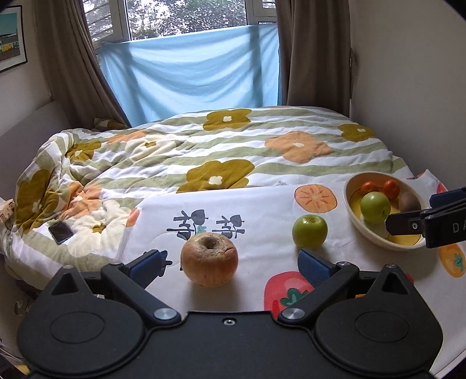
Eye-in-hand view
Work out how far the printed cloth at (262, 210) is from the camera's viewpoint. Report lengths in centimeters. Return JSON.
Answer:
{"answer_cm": 38.3}
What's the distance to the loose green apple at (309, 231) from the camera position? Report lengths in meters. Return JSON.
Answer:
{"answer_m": 0.284}
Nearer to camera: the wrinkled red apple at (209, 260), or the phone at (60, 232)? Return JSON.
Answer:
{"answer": "wrinkled red apple"}
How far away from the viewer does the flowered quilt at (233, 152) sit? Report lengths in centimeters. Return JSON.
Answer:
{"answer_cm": 89.0}
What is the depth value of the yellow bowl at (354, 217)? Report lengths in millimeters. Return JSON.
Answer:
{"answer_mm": 300}
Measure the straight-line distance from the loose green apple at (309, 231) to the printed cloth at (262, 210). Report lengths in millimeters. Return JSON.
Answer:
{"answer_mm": 114}
